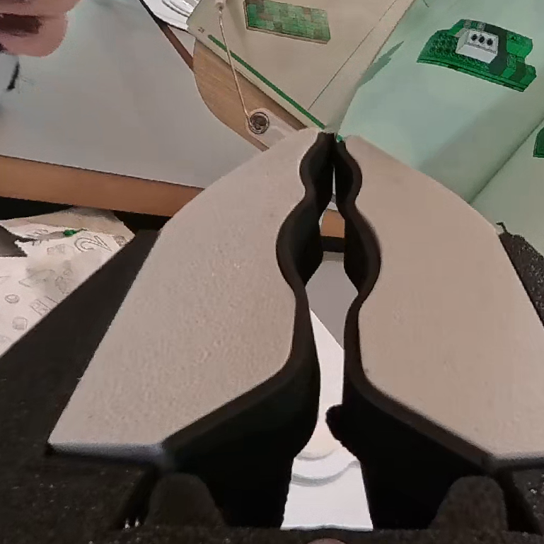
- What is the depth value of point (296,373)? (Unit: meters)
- Around 0.074 m.
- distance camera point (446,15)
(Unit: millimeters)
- 217 mm from the camera.
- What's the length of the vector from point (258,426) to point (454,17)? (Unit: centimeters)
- That's roughly 20.6 cm.
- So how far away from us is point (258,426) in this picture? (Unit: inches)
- Roughly 2.8 in.
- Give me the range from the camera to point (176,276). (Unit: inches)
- Close to 3.5 in.
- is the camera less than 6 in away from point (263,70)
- no
